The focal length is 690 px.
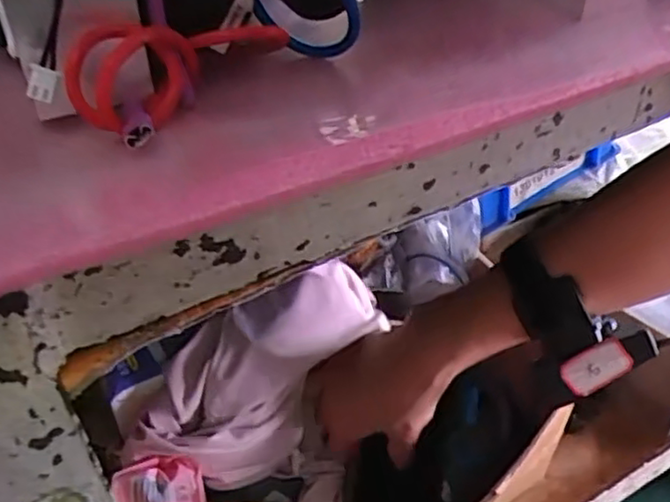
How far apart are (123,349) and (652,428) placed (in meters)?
0.520

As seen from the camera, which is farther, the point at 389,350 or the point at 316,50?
the point at 389,350

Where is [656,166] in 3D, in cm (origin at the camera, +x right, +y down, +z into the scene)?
(15.8, -4.2, 33.9)

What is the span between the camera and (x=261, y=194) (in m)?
0.161

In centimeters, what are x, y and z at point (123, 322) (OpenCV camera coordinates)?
(-5.7, 1.9, 18.6)

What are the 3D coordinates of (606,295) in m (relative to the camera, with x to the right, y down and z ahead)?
(0.146, 0.024, 0.369)

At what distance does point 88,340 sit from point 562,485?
0.490m

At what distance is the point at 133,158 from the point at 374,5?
0.424 ft

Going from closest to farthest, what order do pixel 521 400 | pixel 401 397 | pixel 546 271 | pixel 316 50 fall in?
pixel 316 50
pixel 546 271
pixel 401 397
pixel 521 400

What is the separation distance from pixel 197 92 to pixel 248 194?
0.171ft

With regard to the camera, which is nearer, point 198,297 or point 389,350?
point 198,297

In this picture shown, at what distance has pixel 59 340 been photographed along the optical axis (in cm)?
17.7

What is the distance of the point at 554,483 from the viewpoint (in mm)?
568

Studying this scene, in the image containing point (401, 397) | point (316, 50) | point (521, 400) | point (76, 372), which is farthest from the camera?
point (521, 400)

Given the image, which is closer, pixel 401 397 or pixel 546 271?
pixel 546 271

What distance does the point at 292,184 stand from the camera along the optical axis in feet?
0.538

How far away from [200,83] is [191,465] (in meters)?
0.334

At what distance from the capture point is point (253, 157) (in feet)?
0.554

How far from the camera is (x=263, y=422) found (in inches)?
18.56

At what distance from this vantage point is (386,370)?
1.466 ft

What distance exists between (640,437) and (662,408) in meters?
0.032

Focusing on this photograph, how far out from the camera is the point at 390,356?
0.446 meters

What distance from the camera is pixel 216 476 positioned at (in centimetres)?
47.8
